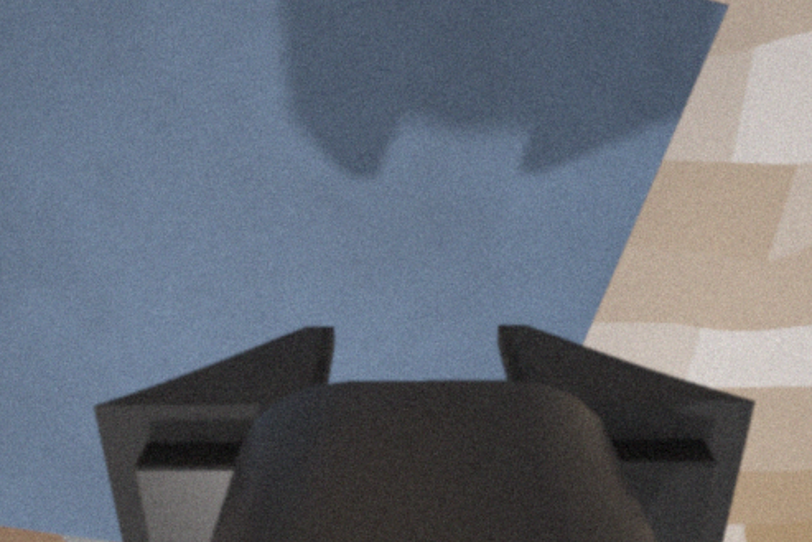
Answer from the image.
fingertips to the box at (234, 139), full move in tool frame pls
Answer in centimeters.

left 4.9, up 3.7 and forward 3.9

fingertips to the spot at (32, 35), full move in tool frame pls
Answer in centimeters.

left 9.8, up 6.5 and forward 3.7

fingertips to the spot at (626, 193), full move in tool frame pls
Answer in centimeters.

right 6.2, up 2.0 and forward 4.2

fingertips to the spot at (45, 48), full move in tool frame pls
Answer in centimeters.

left 9.5, up 6.2 and forward 3.7

